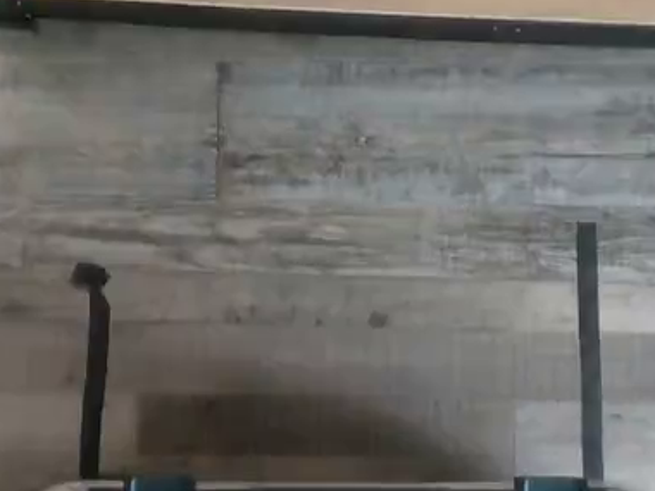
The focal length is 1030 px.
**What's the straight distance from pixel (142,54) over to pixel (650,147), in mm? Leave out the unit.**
490

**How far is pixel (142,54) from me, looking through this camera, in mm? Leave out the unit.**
989

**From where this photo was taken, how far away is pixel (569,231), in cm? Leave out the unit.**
98.5

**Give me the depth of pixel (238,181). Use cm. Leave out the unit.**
97.9

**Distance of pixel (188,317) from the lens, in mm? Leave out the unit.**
966

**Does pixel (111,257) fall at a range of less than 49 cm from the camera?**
no

